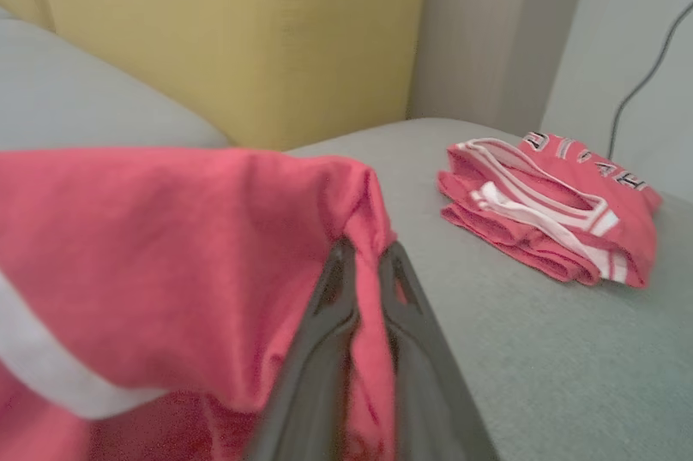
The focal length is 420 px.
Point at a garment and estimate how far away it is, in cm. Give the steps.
Location: (548, 199)
Endpoints: (448, 150), (655, 254)
Span in the image = sqrt((655 - 448)^2 + (254 - 150)^2) = 232 px
Actual span: about 17.7 cm
Distance = focal length * actual span / span in the image = 420 * 17.7 / 232 = 32.0 cm
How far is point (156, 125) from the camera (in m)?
0.579
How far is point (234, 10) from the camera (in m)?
0.577
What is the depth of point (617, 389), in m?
0.241
